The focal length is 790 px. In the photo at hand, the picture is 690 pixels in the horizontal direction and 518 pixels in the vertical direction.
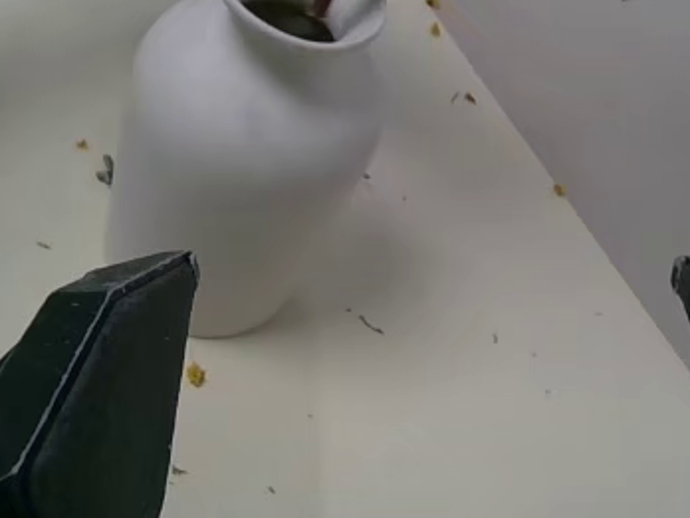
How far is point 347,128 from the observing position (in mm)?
220

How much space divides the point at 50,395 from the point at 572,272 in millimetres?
342

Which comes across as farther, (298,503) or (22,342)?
(298,503)

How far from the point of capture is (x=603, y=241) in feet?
1.307

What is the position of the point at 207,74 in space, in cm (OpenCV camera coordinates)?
(-3.7, -5.0, 20.8)

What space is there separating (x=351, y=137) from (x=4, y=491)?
0.564 ft

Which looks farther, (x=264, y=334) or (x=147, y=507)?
(x=264, y=334)

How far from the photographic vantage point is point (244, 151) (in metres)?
0.210

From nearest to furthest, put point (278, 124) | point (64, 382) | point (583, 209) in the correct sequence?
point (64, 382) → point (278, 124) → point (583, 209)

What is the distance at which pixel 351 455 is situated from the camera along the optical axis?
293mm

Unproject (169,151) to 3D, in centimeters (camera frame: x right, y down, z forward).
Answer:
(-4.9, -3.0, 21.9)

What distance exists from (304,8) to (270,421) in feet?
0.484

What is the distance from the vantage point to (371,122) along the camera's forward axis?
231 millimetres

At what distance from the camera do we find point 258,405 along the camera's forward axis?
0.950 feet

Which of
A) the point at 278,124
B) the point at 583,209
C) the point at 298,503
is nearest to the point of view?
the point at 278,124

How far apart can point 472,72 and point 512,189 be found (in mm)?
77

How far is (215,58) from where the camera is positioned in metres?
0.207

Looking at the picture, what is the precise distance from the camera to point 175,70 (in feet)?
0.700

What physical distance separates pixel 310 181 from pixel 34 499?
0.163m

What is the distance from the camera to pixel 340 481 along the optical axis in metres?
0.287

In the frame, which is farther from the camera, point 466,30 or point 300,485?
point 466,30

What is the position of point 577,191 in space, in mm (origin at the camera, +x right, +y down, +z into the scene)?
(124, -36, 410)
